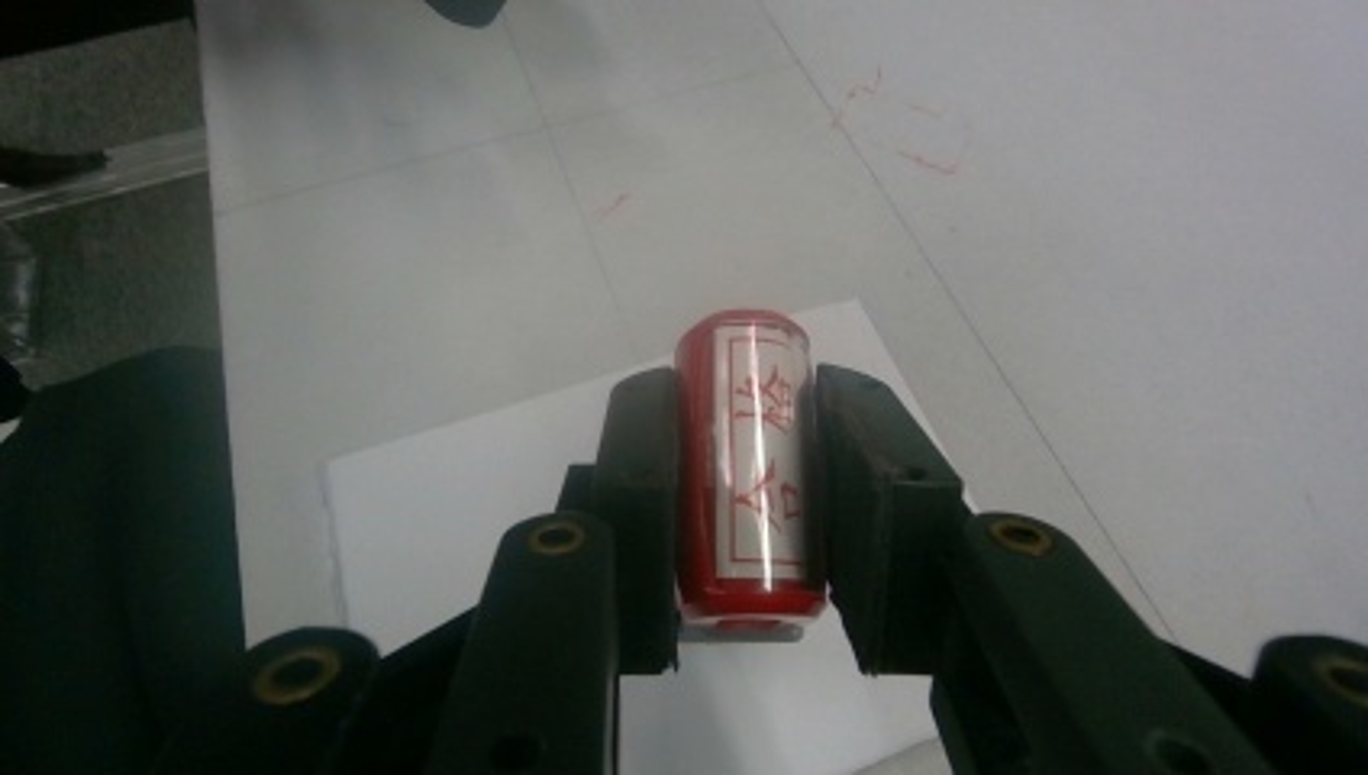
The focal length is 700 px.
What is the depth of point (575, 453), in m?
0.18
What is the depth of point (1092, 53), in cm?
24.8
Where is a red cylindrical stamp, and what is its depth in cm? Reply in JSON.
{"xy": [753, 589], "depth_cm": 8.7}
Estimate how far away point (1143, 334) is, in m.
0.20
